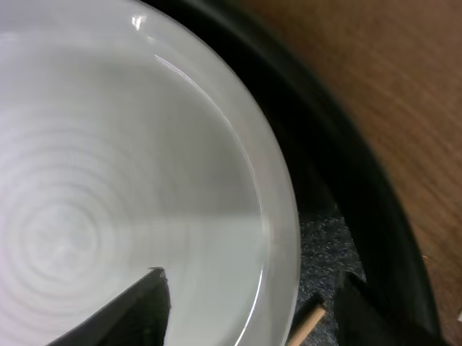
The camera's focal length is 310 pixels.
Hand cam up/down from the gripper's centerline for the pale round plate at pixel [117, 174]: up
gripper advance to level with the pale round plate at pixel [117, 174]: 4 centimeters
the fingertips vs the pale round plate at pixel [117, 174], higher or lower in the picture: lower
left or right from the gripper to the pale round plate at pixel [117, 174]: left
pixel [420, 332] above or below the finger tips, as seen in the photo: below
